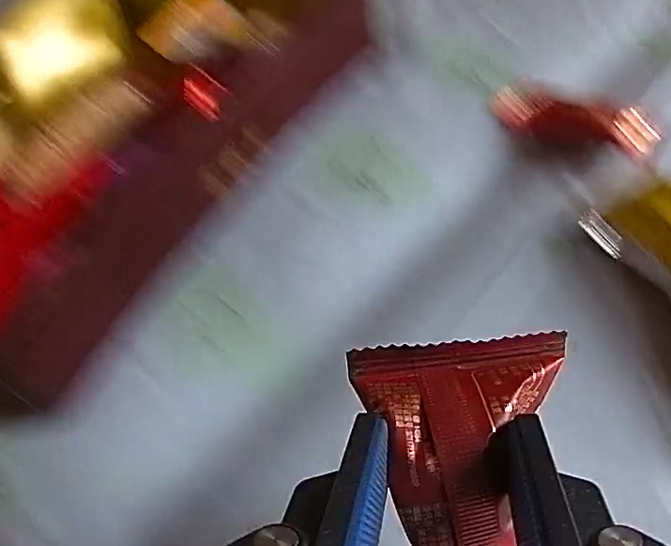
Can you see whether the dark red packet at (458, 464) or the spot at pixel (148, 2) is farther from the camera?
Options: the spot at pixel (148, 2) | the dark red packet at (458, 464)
the spot at pixel (148, 2)
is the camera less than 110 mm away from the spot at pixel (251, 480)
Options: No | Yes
No
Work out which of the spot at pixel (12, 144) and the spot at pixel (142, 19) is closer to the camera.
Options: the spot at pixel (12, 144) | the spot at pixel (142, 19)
the spot at pixel (12, 144)
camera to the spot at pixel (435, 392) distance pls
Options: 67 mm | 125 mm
125 mm
